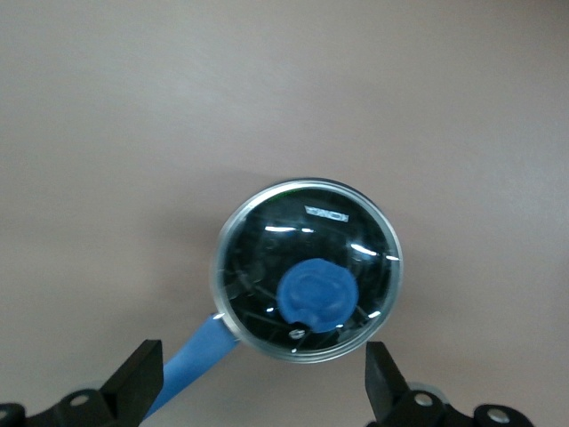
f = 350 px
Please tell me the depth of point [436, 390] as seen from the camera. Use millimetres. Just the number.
443
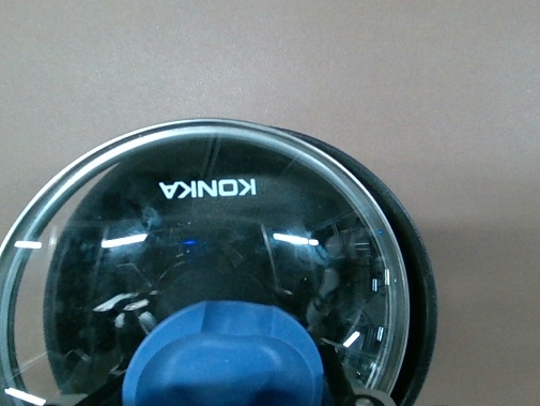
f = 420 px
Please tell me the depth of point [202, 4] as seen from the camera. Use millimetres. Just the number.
240
